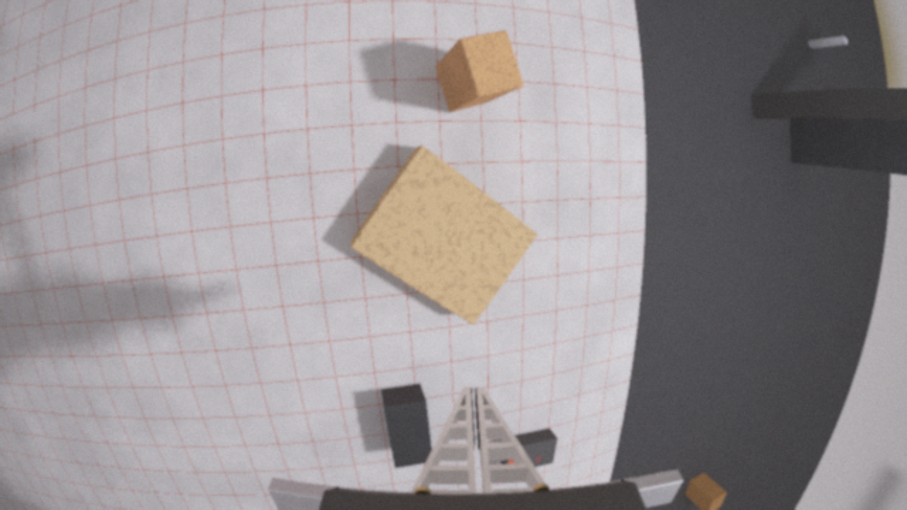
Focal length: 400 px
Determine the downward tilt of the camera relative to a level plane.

About 71 degrees

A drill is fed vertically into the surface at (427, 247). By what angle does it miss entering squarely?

About 0 degrees

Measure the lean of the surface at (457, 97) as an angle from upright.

About 0 degrees

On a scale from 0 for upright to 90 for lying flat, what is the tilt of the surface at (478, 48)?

About 90 degrees

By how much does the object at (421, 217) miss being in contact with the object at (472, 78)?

About 0.037 m

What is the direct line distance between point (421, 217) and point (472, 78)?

About 0.104 m

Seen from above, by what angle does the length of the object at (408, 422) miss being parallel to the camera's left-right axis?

About 86 degrees

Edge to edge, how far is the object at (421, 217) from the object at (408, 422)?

About 0.074 m

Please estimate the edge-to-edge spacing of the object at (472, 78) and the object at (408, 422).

About 0.229 m

